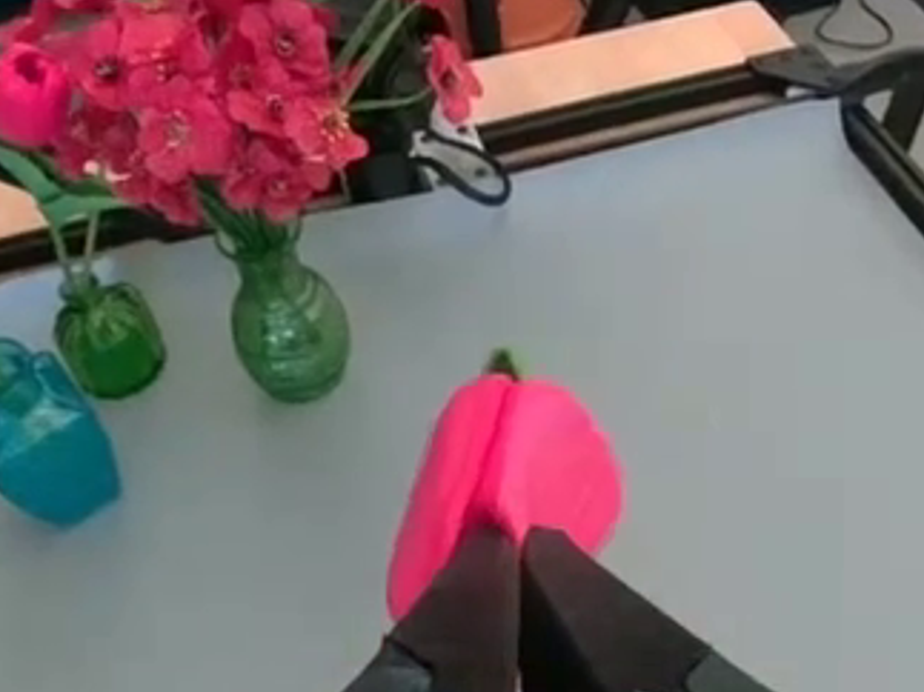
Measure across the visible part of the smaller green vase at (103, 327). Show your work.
Real size ≈ 8.9 cm
Endpoints: (78, 276), (136, 393)
Apparent size = sqrt((136 - 78)^2 + (393 - 276)^2) = 131 px
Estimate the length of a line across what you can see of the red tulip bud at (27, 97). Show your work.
Real size ≈ 3.9 cm
Endpoints: (15, 145), (39, 50)
Apparent size = sqrt((39 - 15)^2 + (145 - 50)^2) = 98 px
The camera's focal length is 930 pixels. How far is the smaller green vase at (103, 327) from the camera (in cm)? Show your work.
Distance = focal length * real size / apparent size = 930 * 8.9 / 131 = 63.2 cm
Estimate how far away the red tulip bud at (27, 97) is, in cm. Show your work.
Distance = focal length * real size / apparent size = 930 * 3.9 / 98 = 37.0 cm
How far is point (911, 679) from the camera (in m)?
0.474
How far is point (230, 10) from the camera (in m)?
0.364
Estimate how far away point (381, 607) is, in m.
0.525
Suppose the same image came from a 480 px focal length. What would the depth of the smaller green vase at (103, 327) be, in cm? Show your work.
Distance = focal length * real size / apparent size = 480 * 8.9 / 131 = 32.6 cm
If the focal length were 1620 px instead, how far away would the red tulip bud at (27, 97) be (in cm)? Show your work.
Distance = focal length * real size / apparent size = 1620 * 3.9 / 98 = 64.5 cm
